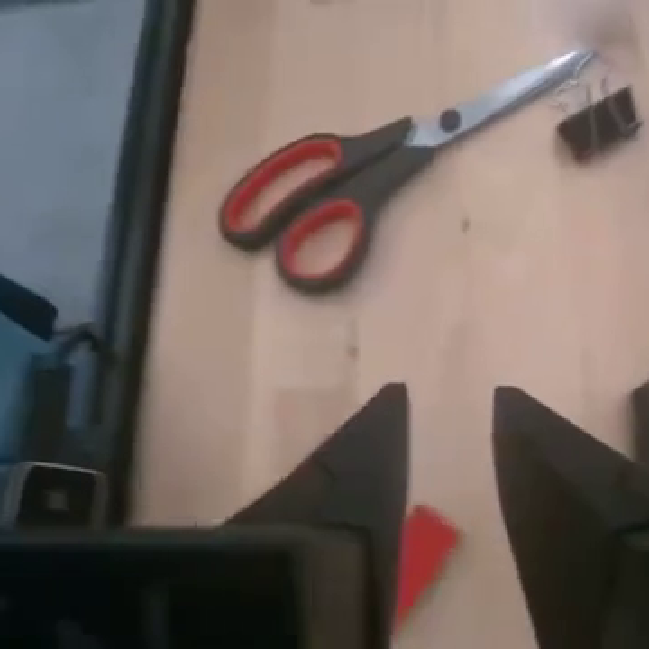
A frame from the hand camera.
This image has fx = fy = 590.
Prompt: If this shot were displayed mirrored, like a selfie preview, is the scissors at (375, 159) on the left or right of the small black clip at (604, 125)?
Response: Right

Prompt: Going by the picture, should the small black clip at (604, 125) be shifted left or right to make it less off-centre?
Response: Left

